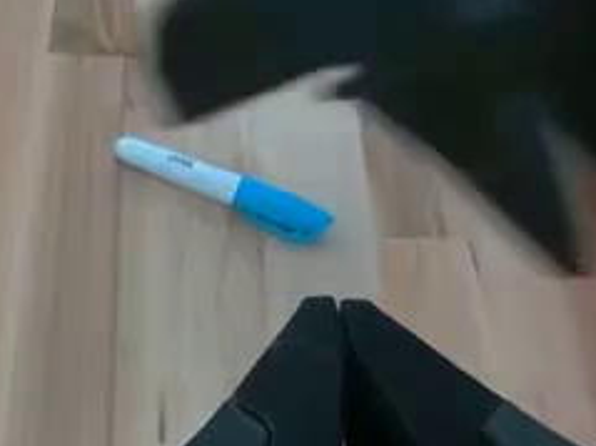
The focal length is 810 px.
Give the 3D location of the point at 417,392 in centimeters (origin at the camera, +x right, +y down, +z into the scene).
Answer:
(1.1, 1.6, 7.8)

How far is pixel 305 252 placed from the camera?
30.6 centimetres

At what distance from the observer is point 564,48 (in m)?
0.198

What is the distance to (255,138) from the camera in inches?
12.89

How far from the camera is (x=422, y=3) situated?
0.550 ft

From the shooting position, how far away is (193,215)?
0.305 metres

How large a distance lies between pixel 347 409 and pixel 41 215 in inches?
9.08

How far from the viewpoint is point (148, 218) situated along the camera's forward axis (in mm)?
301

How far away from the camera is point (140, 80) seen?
1.087 feet

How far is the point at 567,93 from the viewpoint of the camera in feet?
0.671

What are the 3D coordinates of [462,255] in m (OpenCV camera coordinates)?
(0.063, 0.012, 0.318)

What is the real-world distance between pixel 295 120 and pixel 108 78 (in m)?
0.079

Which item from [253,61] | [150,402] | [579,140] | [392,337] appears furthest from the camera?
[150,402]

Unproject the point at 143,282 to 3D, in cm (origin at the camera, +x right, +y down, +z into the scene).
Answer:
(-5.5, 2.1, 28.8)

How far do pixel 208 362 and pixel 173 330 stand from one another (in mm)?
17

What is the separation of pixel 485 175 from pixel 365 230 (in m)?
0.118

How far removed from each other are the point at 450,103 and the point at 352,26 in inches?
1.63

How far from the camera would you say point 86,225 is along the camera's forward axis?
29.4 cm

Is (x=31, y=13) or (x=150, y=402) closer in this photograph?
(x=150, y=402)

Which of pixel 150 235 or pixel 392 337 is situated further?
pixel 150 235

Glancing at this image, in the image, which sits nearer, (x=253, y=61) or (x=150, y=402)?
(x=253, y=61)

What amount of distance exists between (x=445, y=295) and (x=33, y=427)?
153 mm

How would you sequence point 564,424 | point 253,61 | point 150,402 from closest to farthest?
point 253,61 → point 150,402 → point 564,424
